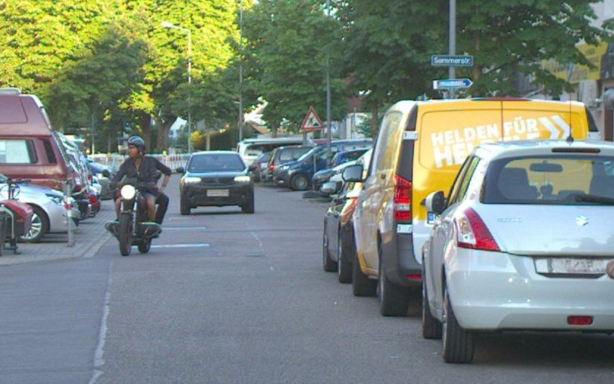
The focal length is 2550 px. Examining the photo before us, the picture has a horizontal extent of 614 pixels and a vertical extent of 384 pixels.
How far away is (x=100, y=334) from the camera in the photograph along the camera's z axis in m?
19.4

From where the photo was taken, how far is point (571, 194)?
1875 centimetres

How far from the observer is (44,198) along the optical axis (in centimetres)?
3689

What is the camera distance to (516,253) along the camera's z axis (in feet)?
53.4

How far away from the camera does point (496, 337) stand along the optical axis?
16.7 meters

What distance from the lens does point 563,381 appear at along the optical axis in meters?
15.7

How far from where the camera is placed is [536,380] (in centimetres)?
1569

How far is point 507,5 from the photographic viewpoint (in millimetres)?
52075
